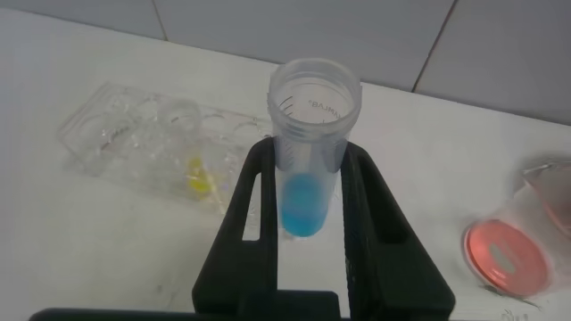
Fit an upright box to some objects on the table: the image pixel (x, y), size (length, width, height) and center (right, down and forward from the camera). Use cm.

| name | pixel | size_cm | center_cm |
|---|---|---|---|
| clear plastic tray | [167, 145] | [26.1, 13.8, 5.3] | [-15.7, -4.2, 34.0] |

